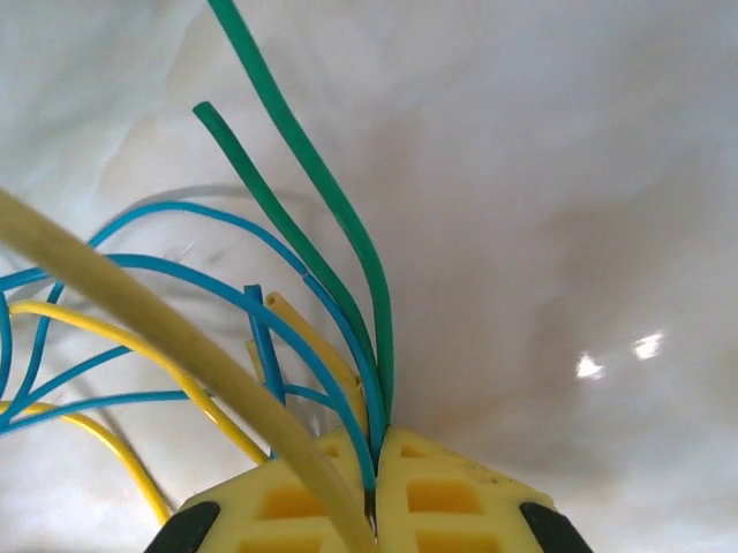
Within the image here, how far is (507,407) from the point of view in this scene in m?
0.092

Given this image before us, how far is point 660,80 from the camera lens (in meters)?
0.075

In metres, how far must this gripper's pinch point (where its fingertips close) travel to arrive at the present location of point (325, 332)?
0.027

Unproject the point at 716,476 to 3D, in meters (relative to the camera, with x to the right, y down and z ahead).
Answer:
(0.068, 0.038, 0.088)

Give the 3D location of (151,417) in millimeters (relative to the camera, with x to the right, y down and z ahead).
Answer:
(-53, 33, 109)

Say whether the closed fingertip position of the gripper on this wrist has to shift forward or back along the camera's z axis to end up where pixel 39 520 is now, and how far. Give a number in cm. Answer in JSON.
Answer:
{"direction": "forward", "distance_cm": 2.9}

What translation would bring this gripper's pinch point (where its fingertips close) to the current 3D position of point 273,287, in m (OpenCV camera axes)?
(-0.021, -0.034, 0.002)

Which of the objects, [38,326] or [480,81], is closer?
[480,81]

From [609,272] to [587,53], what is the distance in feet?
0.126

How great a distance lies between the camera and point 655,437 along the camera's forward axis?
0.088 metres

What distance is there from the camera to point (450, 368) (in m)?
0.093

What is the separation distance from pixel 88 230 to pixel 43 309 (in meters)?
0.021

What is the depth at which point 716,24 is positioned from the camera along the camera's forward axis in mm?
72

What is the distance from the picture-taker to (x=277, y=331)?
0.276 feet

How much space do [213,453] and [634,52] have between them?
11.8cm

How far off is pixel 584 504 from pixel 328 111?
9.5 centimetres

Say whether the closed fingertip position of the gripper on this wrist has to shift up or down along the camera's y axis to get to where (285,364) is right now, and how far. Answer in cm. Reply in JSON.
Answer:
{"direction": "up", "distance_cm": 1.7}

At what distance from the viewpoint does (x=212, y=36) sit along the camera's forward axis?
0.087 m

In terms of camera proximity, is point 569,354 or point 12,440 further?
point 12,440

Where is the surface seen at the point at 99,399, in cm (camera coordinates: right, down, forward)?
(-6.6, 2.9, 11.0)

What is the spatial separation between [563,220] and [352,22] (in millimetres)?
53

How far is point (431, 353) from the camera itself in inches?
3.65

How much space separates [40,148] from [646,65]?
121mm

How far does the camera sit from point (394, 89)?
0.272ft

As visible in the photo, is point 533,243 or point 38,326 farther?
point 38,326
